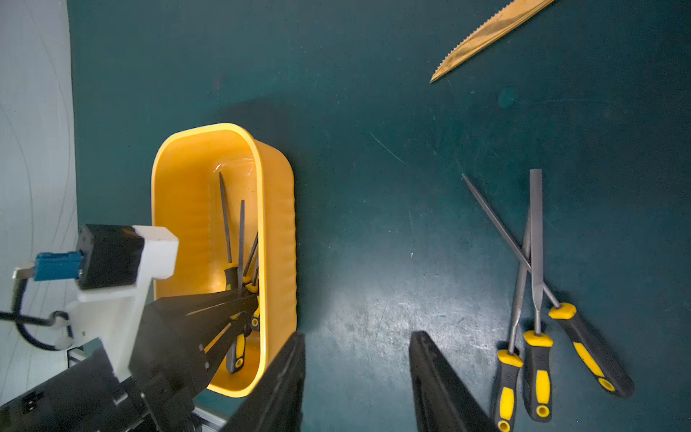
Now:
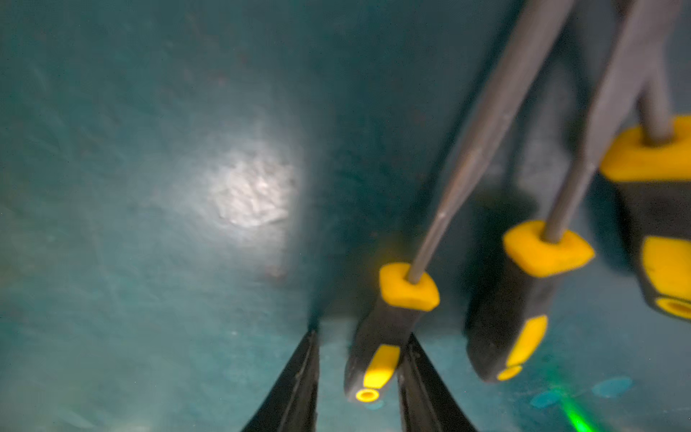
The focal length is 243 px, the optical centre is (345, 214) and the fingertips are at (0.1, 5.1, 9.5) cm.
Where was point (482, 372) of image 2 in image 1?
[528, 409]
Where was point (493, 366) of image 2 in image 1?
[532, 403]
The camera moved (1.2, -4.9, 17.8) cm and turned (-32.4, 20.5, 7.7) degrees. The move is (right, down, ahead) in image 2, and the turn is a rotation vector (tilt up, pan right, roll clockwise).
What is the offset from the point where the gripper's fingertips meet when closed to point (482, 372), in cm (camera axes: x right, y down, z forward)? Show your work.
Same point in image 1: (528, 409)
Lens distortion: small
Corrected for the turn = (528, 409) rotated by (32.4, -20.5, -7.7) degrees = (405, 215)
Parallax in y = 215 - 372 = -157 px
Pixels from centre = 215 - 214 = 1 px
Depth = (focal length * move down - pixels from centre * move ahead) / parallax = (243 * (-4.9) - 1 * 17.8) / (-157) = (-1190.7 - 17.8) / (-157) = -1208.5 / (-157) = 7.7 cm
Right of the camera: about 4.4 cm
Down from the camera: about 4.7 cm
From the fingertips = (right, down, depth) - fingertips = (4.4, 4.7, 7.7) - (0.1, 5.1, 9.5) = (4.3, -0.4, -1.8) cm
Would the fingertips close on that exact spot? maybe
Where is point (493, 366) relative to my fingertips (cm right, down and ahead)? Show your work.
Same point in image 1: (532, 403)
Lens distortion: small, but non-square pixels can throw off triangulation
Estimated depth: about 7.8 cm
Right of the camera: about 4.8 cm
Down from the camera: about 4.6 cm
From the fingertips = (right, down, depth) - fingertips = (4.8, 4.6, 7.8) - (0.1, 5.1, 9.5) = (4.7, -0.5, -1.7) cm
Would the fingertips close on that exact spot? maybe
